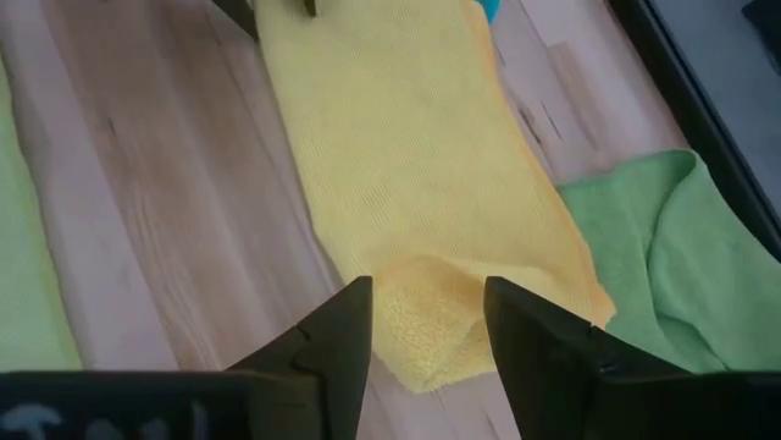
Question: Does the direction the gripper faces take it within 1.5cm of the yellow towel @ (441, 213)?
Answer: No.

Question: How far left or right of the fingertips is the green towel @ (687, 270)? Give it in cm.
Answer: 20.0cm right.

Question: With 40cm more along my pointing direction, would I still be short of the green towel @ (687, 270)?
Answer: No.

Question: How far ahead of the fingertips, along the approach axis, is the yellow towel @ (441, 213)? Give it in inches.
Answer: 4.9in.

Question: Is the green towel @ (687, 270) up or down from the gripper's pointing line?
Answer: Down.

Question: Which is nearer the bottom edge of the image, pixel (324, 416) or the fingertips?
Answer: Pixel (324, 416).

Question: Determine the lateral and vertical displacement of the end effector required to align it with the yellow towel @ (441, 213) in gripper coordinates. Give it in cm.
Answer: 1.7cm right; 2.1cm down.

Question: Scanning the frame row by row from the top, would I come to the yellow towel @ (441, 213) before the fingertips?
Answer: Yes.

